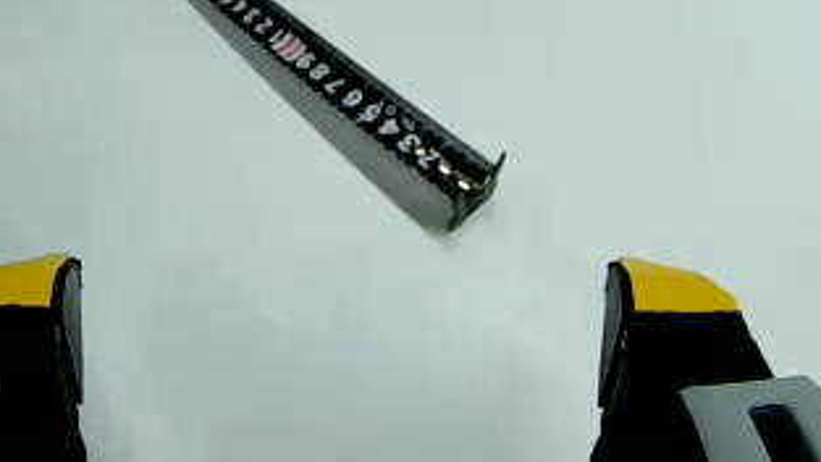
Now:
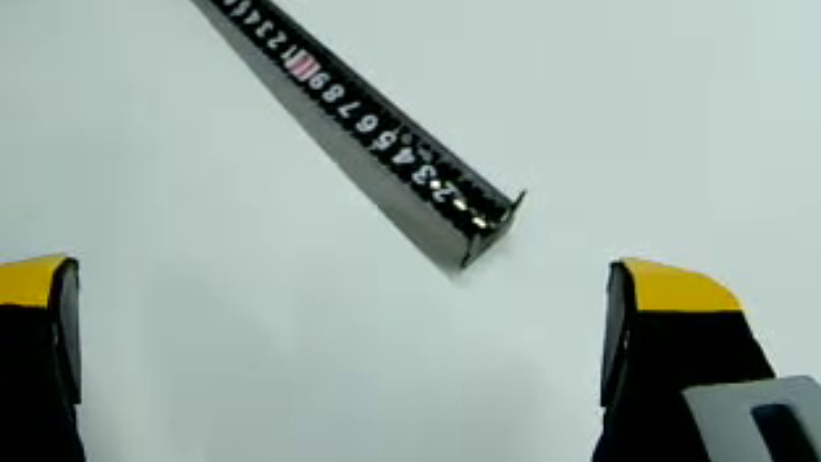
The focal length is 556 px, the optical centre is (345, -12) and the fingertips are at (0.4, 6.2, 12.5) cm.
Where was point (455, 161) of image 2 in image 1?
[438, 129]
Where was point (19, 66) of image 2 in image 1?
[15, 60]
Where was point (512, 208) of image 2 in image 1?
[495, 170]
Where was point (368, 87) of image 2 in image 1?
[353, 64]
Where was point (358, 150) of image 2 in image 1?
[344, 124]
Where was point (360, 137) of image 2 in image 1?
[346, 111]
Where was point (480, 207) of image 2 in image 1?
[464, 171]
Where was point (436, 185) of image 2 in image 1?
[421, 152]
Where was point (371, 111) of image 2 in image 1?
[356, 86]
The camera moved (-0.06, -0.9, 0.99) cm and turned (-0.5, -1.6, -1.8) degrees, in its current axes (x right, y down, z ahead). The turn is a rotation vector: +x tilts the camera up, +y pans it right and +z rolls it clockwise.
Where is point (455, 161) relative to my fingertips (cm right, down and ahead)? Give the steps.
In image 1: (438, 129)
Lens distortion: too large to triangulate
Estimated depth ≈ 18.1 cm
Right of the camera ≈ 3.7 cm
Down from the camera ≈ 5.9 cm
From the fingertips = (right, down, depth) - fingertips = (3.7, 5.9, 18.1) - (0.4, 6.2, 12.5) = (3.3, -0.3, 5.6) cm
Between the fingers? no
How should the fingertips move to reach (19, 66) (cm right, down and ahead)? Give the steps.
In image 1: (15, 60)
Lens distortion: too large to triangulate
Estimated depth ≈ 23.3 cm
Right of the camera ≈ -15.7 cm
Down from the camera ≈ 3.8 cm
From the fingertips = (right, down, depth) - fingertips = (-15.7, 3.8, 23.3) - (0.4, 6.2, 12.5) = (-16.1, -2.4, 10.8) cm
Between the fingers? no
